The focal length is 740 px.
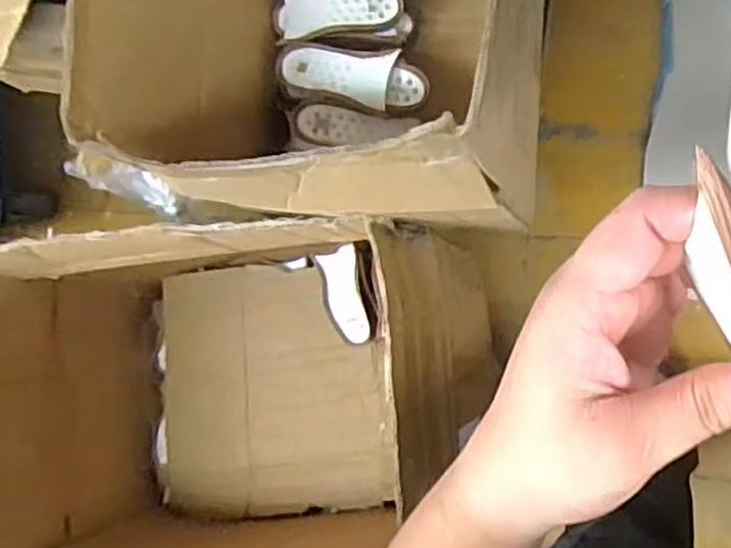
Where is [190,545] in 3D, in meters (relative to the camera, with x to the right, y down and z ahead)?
(-0.277, 0.455, 1.339)

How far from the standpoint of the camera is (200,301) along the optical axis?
146.6 centimetres

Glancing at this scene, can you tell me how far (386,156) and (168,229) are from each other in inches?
17.53

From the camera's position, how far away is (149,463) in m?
1.448

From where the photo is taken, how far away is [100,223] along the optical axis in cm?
162.1

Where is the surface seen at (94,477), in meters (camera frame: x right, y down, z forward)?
(-0.422, 0.332, 1.340)

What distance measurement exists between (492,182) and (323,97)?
0.352 meters

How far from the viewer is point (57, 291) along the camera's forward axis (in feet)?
4.175

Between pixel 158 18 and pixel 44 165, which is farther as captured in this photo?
pixel 44 165

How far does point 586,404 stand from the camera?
26.3cm

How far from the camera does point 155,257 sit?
45.31 inches

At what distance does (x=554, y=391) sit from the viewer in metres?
0.268

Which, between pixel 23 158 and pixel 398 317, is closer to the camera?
pixel 398 317

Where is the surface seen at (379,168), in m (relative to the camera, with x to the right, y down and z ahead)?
(0.017, -0.098, 0.700)

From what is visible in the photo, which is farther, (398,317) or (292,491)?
(292,491)

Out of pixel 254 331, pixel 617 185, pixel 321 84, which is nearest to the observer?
pixel 321 84

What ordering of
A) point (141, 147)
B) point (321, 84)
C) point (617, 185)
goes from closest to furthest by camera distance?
point (141, 147) → point (321, 84) → point (617, 185)

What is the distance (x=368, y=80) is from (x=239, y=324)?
23.09 inches

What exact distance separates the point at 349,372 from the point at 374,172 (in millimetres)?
684

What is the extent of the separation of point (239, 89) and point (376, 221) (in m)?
0.262

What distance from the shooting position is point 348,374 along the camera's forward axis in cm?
134.6

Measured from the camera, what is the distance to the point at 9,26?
0.899 metres

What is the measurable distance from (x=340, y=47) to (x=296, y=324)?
0.534 meters
